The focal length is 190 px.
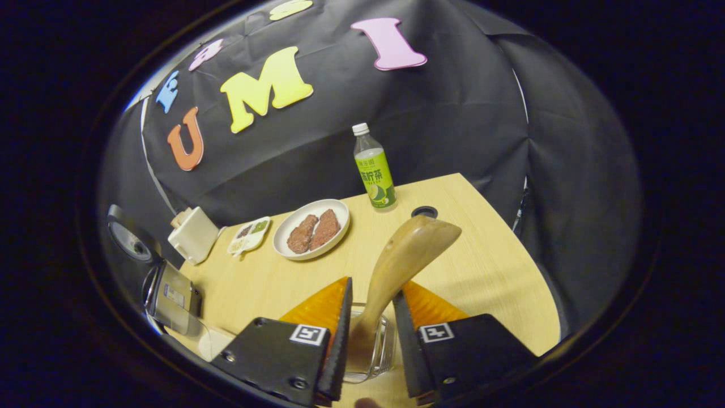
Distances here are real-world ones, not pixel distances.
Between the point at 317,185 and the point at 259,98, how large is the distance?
1.469 feet

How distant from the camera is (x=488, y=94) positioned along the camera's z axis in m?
0.393

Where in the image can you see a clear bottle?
(374,169)

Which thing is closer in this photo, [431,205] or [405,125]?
[431,205]

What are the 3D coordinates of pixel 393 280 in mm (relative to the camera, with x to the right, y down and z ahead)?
(16, 47, 94)

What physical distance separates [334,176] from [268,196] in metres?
0.289

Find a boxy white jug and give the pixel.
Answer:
(193, 233)

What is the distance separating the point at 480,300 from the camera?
0.542 feet

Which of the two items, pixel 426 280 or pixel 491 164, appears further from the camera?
pixel 491 164

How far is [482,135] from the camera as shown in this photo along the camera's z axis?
0.494m

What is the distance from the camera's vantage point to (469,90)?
406 mm

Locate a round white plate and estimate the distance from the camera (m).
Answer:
[311,228], 0.422 m

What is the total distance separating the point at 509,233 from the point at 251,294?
1.678ft

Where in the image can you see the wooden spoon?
[396, 272]

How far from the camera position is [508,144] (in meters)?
0.489

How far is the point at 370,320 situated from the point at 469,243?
217 mm

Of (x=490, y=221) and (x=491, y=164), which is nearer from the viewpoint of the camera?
(x=490, y=221)

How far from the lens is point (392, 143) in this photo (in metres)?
0.544

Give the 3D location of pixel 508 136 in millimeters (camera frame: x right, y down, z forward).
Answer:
(541, -305, 467)

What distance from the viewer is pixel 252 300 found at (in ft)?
0.900

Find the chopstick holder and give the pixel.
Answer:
(374, 351)

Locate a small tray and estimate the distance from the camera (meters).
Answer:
(248,236), 0.483 meters

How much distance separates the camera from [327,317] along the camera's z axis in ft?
0.280
